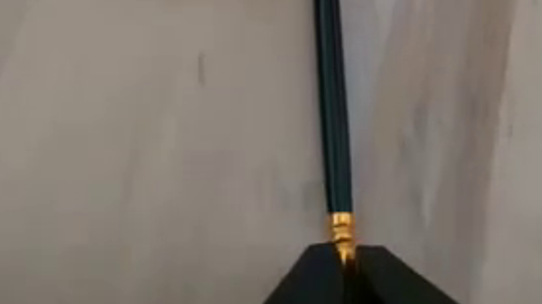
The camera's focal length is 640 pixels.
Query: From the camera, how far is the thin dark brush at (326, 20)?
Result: ~118 mm
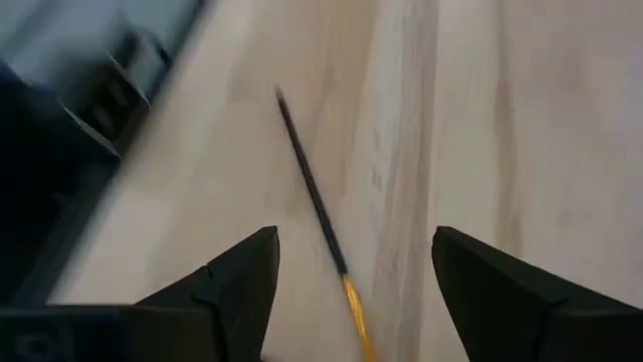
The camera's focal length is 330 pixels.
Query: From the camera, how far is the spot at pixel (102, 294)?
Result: ~164 mm
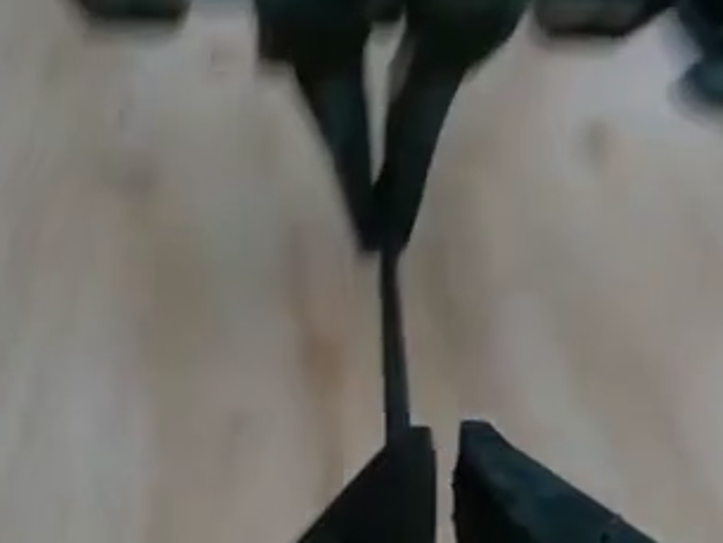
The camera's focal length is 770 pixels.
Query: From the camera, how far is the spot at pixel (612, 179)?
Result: ~334 mm
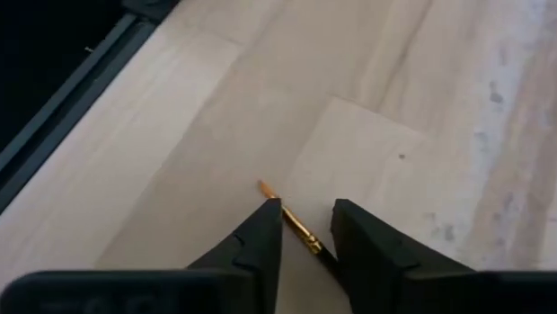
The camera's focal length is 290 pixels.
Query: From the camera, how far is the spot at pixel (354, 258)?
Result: ~81 mm
